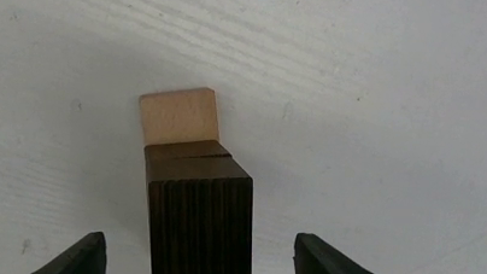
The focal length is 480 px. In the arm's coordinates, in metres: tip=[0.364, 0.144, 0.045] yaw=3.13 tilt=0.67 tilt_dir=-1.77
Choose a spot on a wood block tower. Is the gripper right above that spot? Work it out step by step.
Wood block tower: at (198, 264)
Where the gripper would land: (205, 232)
Offset right in the image: about -0.004 m
Offset up in the image: about -0.006 m
Image right, in the arm's axes = (cos(yaw), sin(yaw)) = (cos(3.13), sin(3.13)) = (-1.000, 0.012)
Image up, in the arm's axes = (-sin(yaw), cos(yaw)) = (-0.012, -1.000)
Move = offset right * image right + offset up * image up = -0.004 * (-1.000, 0.012) + (-0.006) * (-0.012, -1.000) = (0.004, 0.006) m
New position = tip + move = (0.364, 0.144) + (0.004, 0.006) = (0.368, 0.150) m
Distance to move = sqrt(0.004^2 + 0.006^2) = 0.007 m
Lined up (within 0.02 m)? 0.007 < 0.02, so yes
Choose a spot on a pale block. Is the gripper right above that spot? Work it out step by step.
Pale block: at (180, 116)
Where the gripper would land: (205, 232)
Offset right in the image: about -0.003 m
Offset up in the image: about 0.032 m
Image right, in the arm's axes = (cos(yaw), sin(yaw)) = (cos(3.13), sin(3.13)) = (-1.000, 0.012)
Image up, in the arm's axes = (-sin(yaw), cos(yaw)) = (-0.012, -1.000)
Move = offset right * image right + offset up * image up = -0.003 * (-1.000, 0.012) + 0.032 * (-0.012, -1.000) = (0.003, -0.032) m
New position = tip + move = (0.364, 0.144) + (0.003, -0.032) = (0.367, 0.112) m
Distance to move = sqrt(0.003^2 + (-0.032)^2) = 0.032 m
Lined up (within 0.02 m)? 0.032 >= 0.02, so no
